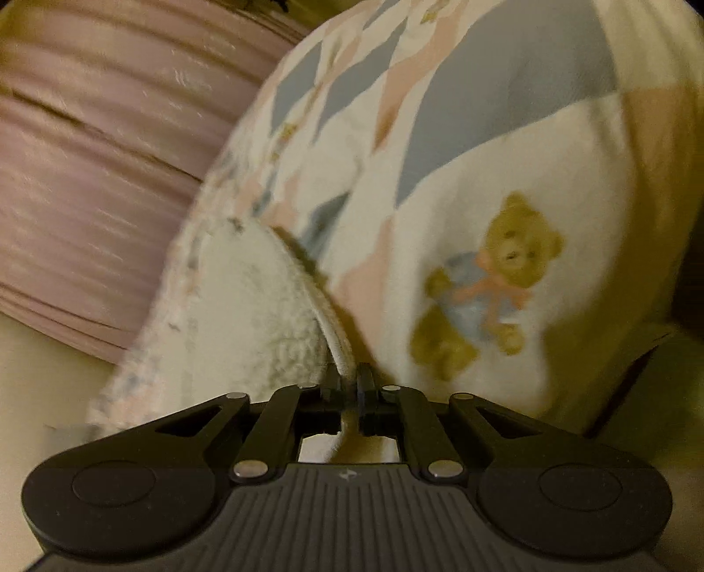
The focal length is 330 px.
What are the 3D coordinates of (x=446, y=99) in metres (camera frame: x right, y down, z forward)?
(0.050, -0.105, 0.144)

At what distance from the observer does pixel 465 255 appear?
4.92 inches

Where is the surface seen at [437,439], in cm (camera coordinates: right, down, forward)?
(2.0, 3.2, 6.9)

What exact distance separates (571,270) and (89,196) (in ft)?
7.47

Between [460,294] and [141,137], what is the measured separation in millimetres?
2091

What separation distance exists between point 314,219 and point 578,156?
0.23 meters

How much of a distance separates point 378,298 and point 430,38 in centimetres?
27.6

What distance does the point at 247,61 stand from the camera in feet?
5.01

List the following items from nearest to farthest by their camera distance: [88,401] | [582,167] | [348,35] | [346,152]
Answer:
[582,167] → [346,152] → [348,35] → [88,401]

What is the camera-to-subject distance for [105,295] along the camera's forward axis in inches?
70.31

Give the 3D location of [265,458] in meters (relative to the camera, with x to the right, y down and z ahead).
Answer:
(-0.018, 0.033, 0.061)

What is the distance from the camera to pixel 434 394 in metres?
0.13

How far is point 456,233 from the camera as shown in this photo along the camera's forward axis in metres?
0.13

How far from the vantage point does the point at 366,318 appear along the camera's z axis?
15.8cm

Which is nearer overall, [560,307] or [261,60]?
[560,307]

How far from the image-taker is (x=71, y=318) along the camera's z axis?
168.8 centimetres

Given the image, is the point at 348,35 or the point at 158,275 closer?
the point at 348,35

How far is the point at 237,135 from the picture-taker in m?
1.13

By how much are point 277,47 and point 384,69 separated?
72.23 inches

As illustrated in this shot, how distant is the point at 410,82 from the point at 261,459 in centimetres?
30.3

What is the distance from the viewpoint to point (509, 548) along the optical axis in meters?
0.04

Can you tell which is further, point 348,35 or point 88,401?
point 88,401

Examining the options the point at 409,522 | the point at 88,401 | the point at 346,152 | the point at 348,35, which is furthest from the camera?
the point at 88,401
